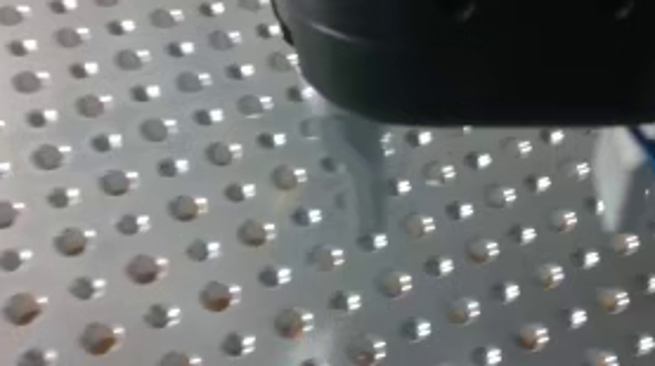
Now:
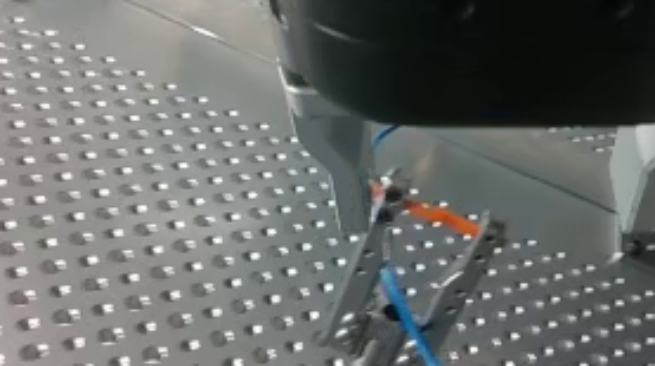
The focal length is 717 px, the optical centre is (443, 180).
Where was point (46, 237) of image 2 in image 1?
out of view
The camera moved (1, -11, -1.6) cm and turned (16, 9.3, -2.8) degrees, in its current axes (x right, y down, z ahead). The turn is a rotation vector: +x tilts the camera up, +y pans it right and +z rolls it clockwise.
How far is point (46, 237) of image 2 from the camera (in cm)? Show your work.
Same point in image 1: out of view, so can't triangulate
Estimated depth ≈ 32.6 cm
